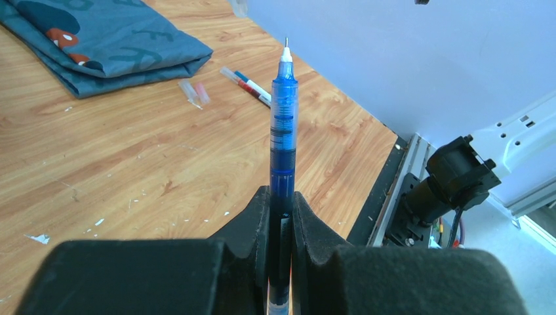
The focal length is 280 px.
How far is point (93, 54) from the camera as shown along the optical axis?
0.347 m

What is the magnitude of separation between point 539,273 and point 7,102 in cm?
89.6

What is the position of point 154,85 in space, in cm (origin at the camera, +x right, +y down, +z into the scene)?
(-18.8, -10.9, 41.0)

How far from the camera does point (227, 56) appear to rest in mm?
556

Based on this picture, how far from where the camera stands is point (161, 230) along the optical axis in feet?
0.925

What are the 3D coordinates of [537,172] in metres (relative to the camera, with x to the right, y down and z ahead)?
(0.573, 0.027, 0.628)

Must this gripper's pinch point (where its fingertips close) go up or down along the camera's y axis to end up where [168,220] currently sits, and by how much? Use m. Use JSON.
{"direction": "down", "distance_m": 0.044}

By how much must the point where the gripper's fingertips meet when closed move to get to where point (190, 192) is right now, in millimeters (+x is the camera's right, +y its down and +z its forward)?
(-106, 18, 175)

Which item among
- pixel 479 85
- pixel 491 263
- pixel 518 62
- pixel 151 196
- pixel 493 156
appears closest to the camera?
pixel 491 263

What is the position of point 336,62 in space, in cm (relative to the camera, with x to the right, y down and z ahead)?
(14.3, -26.5, 76.1)

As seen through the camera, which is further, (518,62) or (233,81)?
(518,62)

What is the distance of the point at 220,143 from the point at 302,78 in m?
0.327

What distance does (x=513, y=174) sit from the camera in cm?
65.5

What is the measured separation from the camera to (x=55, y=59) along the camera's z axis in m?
0.336

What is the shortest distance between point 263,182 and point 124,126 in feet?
0.609

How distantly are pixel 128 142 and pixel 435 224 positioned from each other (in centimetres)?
50.7

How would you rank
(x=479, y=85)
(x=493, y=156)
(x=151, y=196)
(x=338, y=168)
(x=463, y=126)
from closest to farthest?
1. (x=151, y=196)
2. (x=493, y=156)
3. (x=338, y=168)
4. (x=479, y=85)
5. (x=463, y=126)

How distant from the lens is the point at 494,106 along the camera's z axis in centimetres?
63.1

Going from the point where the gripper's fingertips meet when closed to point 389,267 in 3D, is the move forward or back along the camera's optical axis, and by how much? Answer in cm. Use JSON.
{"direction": "back", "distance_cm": 11.6}

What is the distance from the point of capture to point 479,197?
40.0cm

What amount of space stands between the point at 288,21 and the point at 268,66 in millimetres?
253

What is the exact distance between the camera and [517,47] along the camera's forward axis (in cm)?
56.7

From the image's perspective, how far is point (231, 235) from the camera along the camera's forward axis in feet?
0.275

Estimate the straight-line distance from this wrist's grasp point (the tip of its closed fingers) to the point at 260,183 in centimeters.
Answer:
23.5

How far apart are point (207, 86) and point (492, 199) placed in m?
0.700

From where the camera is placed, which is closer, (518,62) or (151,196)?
(151,196)

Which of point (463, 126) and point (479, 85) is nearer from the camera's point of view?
point (479, 85)
